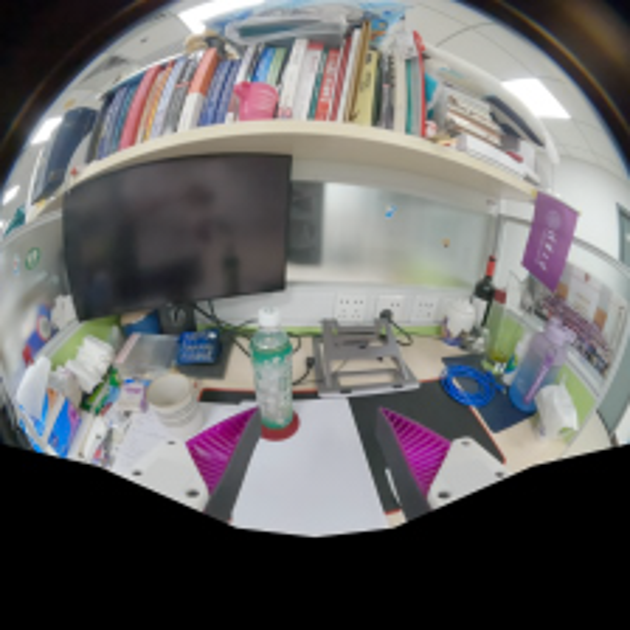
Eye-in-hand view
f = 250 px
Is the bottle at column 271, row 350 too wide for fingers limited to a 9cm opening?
no

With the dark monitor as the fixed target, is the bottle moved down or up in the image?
up

